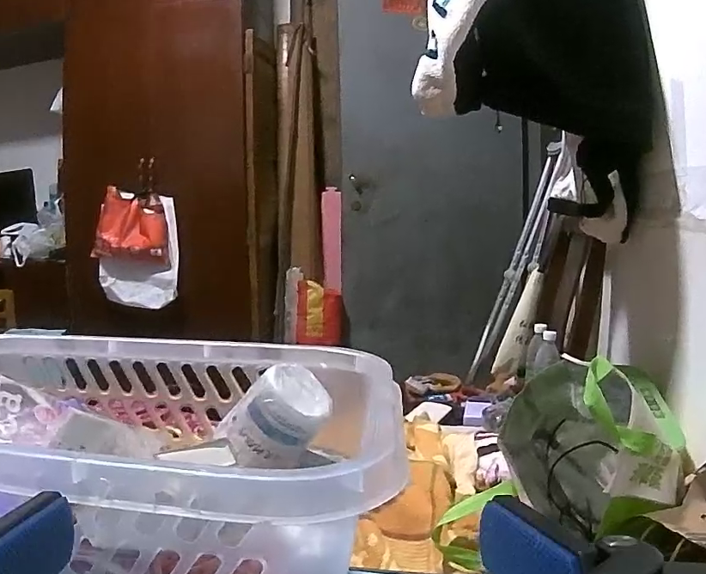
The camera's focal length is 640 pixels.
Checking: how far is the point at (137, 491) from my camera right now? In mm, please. 204 millimetres.
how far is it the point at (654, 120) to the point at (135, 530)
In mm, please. 1222 millimetres.
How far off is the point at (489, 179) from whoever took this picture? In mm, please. 2658 millimetres.
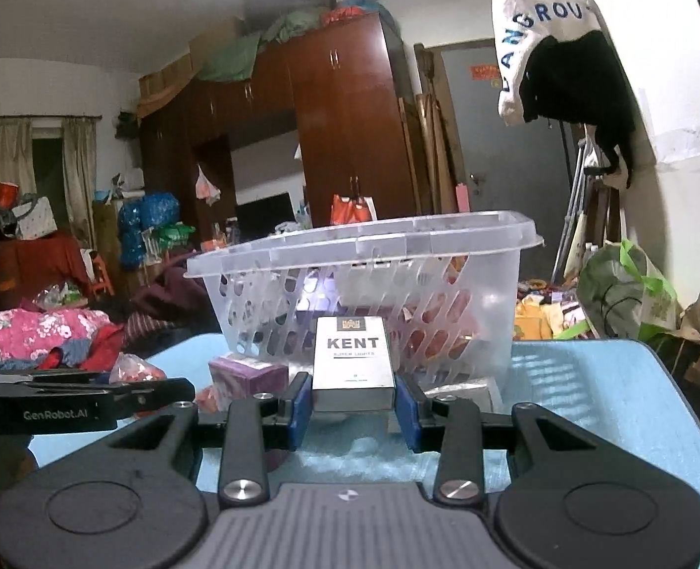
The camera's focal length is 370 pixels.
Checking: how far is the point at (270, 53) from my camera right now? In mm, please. 2490 millimetres.
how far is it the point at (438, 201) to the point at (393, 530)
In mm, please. 2713 millimetres.
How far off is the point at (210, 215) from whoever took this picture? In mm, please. 3246 millimetres.
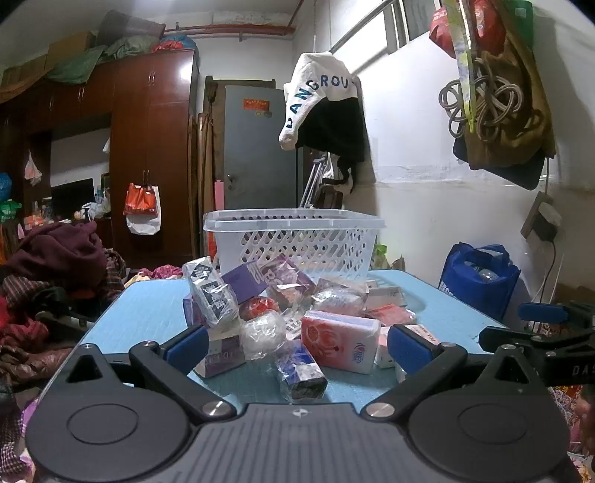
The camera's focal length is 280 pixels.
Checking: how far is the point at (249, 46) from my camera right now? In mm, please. 2473 millimetres.
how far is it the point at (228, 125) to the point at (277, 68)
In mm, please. 984 millimetres.
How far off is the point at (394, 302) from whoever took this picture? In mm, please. 396 millimetres.
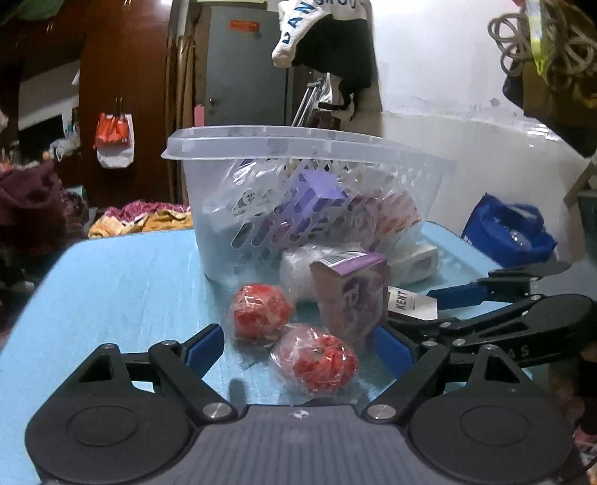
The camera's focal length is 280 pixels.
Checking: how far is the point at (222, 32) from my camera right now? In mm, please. 1785 millimetres.
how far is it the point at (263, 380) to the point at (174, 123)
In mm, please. 2534 millimetres.
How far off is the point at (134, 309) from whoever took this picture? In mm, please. 203 millimetres.
